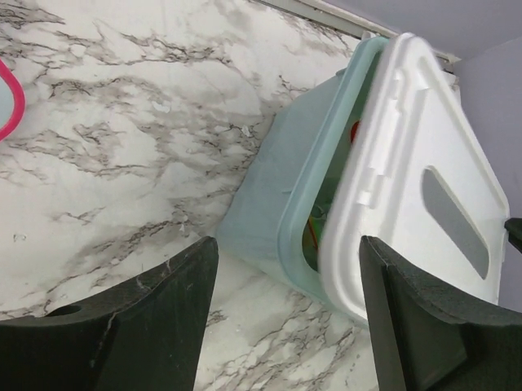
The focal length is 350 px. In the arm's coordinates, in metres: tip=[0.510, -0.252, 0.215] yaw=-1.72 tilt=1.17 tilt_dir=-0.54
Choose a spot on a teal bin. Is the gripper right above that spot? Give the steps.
Teal bin: at (267, 205)
Spot straight below the gripper: (141, 247)
Error right in the image ≈ 0.061 m
Error up in the image ≈ 0.031 m
Image right, in the arm's axes = (cos(yaw), sin(yaw)) = (cos(-1.72), sin(-1.72)) = (-0.149, -0.989)
Image up, in the arm's axes = (-sin(yaw), cos(yaw)) = (0.989, -0.149)
Move = error right × image right + error up × image up = 0.061 × (-0.149, -0.989) + 0.031 × (0.989, -0.149) = (0.022, -0.065) m
Target = tip + move = (0.510, -0.252) + (0.022, -0.065) = (0.532, -0.317) m
Length of the move = √(0.022² + (-0.065)²) = 0.069 m
Lined up (within 0.02 m)? 0.069 ≥ 0.02, so no
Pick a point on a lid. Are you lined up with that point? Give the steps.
Lid: at (420, 197)
Spot straight below the gripper: (141, 247)
Error right in the image ≈ 0.133 m
Error up in the image ≈ 0.035 m
Image right, in the arm's axes = (cos(yaw), sin(yaw)) = (cos(-1.72), sin(-1.72)) = (-0.149, -0.989)
Image up, in the arm's axes = (-sin(yaw), cos(yaw)) = (0.989, -0.149)
Move = error right × image right + error up × image up = 0.133 × (-0.149, -0.989) + 0.035 × (0.989, -0.149) = (0.015, -0.137) m
Target = tip + move = (0.510, -0.252) + (0.015, -0.137) = (0.525, -0.389) m
Length of the move = √(0.015² + (-0.137)²) = 0.138 m
Lined up (within 0.02 m)? 0.138 ≥ 0.02, so no
